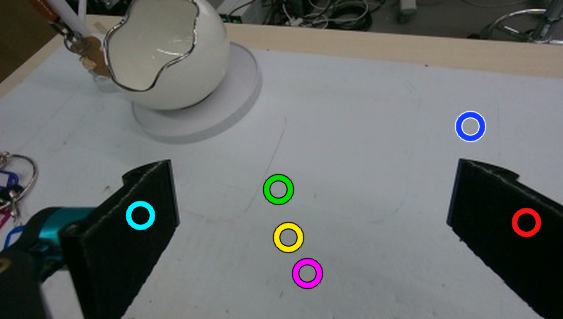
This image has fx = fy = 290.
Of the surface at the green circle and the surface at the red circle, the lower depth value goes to the surface at the red circle.
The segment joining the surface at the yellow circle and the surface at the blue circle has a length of 20.0 centimeters.
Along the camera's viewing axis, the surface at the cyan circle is 7.2 centimeters out.
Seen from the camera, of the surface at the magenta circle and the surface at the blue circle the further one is the surface at the blue circle.
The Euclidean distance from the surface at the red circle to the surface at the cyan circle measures 9.4 centimeters.
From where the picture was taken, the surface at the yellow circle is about 24.8 centimeters away.
